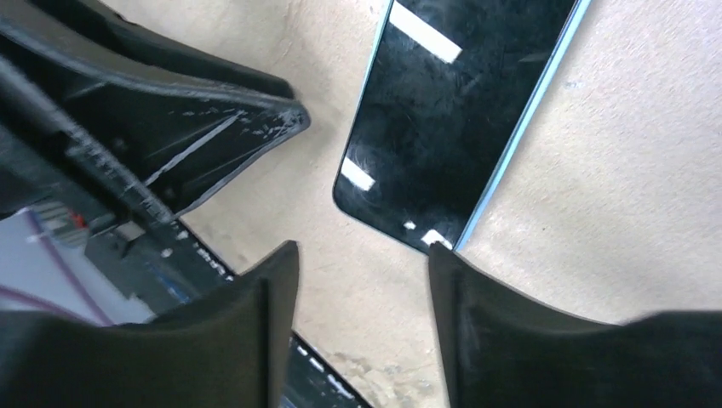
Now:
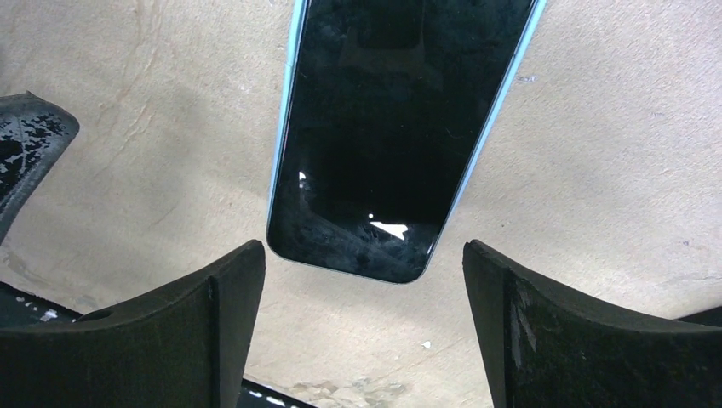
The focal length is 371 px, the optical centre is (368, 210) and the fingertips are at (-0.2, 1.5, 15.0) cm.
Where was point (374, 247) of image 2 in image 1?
[414, 217]
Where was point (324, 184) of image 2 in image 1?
[382, 153]
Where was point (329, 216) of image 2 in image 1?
[382, 181]
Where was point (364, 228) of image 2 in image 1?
[408, 196]
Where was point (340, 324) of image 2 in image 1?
[383, 299]
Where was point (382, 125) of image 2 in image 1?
[433, 108]
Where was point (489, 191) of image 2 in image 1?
[531, 190]
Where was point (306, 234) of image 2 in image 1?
[362, 192]
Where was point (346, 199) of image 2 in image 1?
[397, 169]
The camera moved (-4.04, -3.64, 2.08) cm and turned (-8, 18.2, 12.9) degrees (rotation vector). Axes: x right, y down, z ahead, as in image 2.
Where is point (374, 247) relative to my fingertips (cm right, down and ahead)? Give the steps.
In image 1: (414, 217)
Lens distortion: small
Corrected for the turn = (414, 217) rotated by (8, -18.2, -12.9) degrees = (290, 168)
Disparity in x = 290 − 374 = -84 px
Pixels from centre = 290 − 368 = -78 px
Depth = (focal length × move right − pixels from centre × move ahead) / disparity = (371 × (-4.04) − (-78) × 2.08) / (-84) = (-1498.84 − (-162.24)) / (-84) = -1336.6 / (-84) = 15.9 cm
Right of the camera = (x − centre x) × depth / focal length = (374 − 368) × 15.9 / 371 = 0.3 cm
Down from the camera = (y − centre y) × depth / focal length = (247 − 210) × 15.9 / 371 = 1.6 cm
Offset = (right, down, depth) − fingertips = (0.3, 1.6, 15.9) − (-0.2, 1.5, 15.0) = (0.5, 0.1, 0.9) cm
Would closing now pinch that exact spot? maybe
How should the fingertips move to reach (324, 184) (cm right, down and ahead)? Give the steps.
In image 1: (382, 153)
Lens distortion: small
Corrected for the turn = (382, 153) rotated by (8, -18.2, -12.9) degrees = (240, 107)
Disparity in x = 240 − 324 = -84 px
Pixels from centre = 240 − 368 = -128 px
Depth = (focal length × move right − pixels from centre × move ahead) / disparity = (371 × (-4.04) − (-128) × 2.08) / (-84) = (-1498.84 − (-266.24)) / (-84) = -1232.6 / (-84) = 14.7 cm
Right of the camera = (x − centre x) × depth / focal length = (324 − 368) × 14.7 / 371 = -1.7 cm
Down from the camera = (y − centre y) × depth / focal length = (184 − 210) × 14.7 / 371 = -1.0 cm
Offset = (right, down, depth) − fingertips = (-1.7, -1.0, 14.7) − (-0.2, 1.5, 15.0) = (-1.5, -2.5, -0.3) cm
Would closing now pinch that exact spot? no
